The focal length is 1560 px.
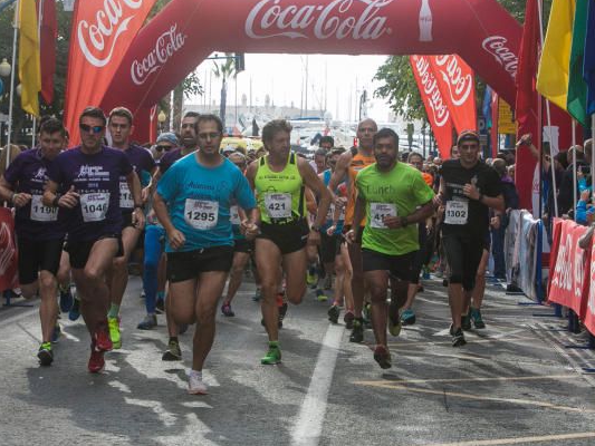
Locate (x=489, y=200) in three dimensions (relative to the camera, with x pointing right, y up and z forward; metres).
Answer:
(1.77, 0.21, 14.42)

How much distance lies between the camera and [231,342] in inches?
526

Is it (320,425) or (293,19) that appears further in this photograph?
(293,19)

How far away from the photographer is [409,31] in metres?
20.9

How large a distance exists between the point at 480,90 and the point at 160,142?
23.6 meters

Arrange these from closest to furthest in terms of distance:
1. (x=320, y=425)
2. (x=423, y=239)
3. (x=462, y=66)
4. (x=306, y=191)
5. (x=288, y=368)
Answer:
(x=320, y=425) < (x=288, y=368) < (x=306, y=191) < (x=423, y=239) < (x=462, y=66)

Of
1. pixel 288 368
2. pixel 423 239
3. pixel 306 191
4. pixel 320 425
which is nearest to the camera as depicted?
pixel 320 425

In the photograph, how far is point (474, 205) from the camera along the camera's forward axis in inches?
575

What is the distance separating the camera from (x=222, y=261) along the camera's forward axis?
34.8ft

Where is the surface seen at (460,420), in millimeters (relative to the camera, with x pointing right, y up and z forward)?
(973, -1183, 9406)

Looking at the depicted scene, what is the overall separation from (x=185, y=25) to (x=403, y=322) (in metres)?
6.95

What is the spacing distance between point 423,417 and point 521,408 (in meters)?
0.87

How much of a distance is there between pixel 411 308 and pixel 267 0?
20.6ft

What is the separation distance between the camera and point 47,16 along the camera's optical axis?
22.0m

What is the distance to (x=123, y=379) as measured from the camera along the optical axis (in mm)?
10832

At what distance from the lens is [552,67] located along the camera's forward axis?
16.5 metres

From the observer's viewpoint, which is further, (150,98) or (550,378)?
(150,98)

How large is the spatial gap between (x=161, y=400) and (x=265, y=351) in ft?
10.0

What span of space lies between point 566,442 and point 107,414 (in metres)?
2.66

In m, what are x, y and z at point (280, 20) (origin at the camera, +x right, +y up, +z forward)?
(-0.22, 2.71, 20.79)

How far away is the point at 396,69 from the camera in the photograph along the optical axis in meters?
42.4

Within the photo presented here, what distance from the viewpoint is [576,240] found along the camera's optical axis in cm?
1425

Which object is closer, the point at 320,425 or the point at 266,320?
the point at 320,425
